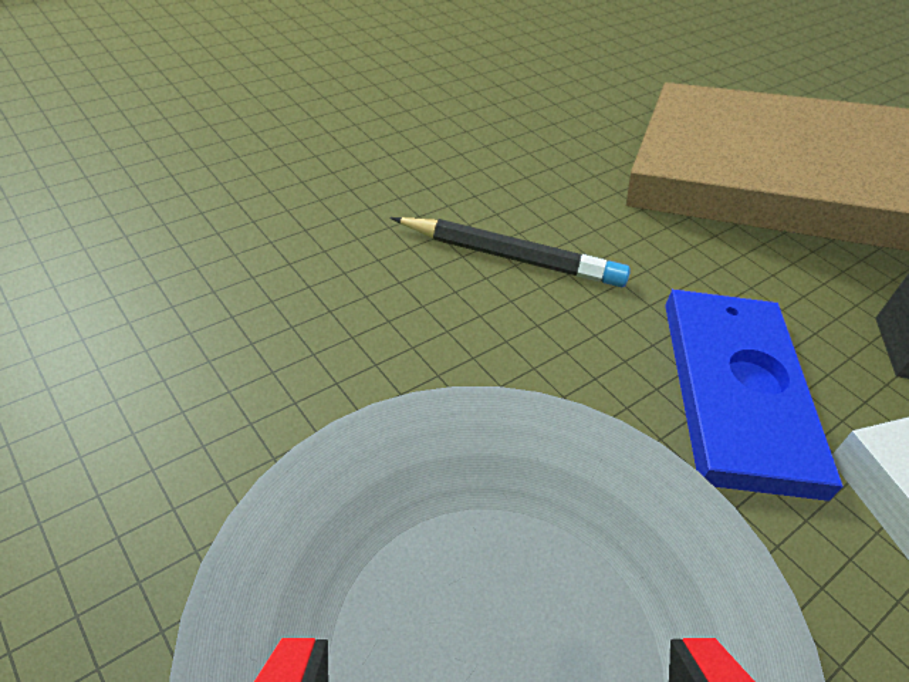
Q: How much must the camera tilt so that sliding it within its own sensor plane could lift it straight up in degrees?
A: 46
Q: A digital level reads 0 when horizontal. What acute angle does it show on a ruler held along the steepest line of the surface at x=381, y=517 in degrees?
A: 29
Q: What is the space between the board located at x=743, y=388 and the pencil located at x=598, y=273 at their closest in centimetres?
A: 1.6
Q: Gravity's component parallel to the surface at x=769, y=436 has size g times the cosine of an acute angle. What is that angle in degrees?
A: 90
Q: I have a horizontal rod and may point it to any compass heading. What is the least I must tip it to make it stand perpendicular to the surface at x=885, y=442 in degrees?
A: 90
